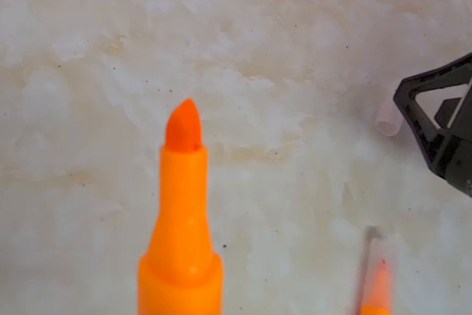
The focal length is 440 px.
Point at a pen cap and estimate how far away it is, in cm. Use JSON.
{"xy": [384, 252], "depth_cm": 25.6}
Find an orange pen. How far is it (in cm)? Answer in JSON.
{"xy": [181, 265], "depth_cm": 7.0}
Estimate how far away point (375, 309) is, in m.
0.23
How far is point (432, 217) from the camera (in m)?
0.28
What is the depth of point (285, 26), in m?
0.29
